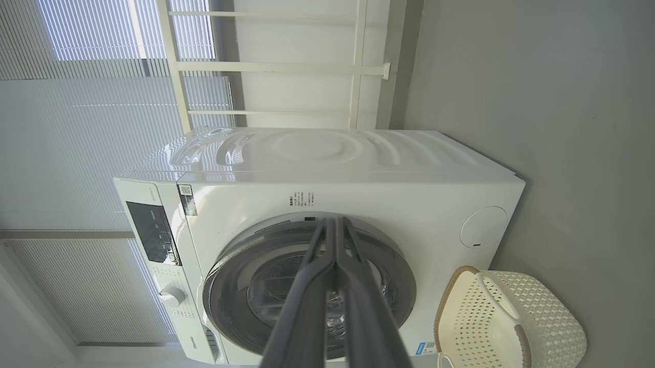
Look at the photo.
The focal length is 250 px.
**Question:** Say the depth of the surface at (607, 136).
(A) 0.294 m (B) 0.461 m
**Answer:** (A)

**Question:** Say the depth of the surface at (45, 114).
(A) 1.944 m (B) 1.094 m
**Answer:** (B)

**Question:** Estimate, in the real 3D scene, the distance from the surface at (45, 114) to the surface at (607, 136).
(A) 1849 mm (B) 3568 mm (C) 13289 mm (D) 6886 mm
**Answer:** (A)

